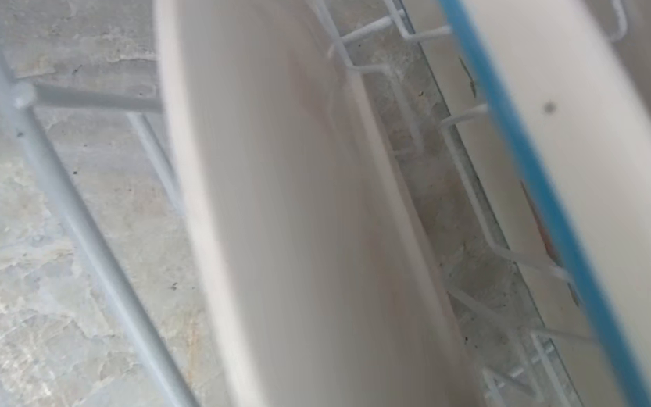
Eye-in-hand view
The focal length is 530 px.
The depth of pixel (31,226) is 8.7 in.
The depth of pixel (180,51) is 2.5 in.
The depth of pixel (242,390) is 2.1 in.
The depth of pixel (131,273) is 8.9 in.
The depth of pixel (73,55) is 8.6 in.
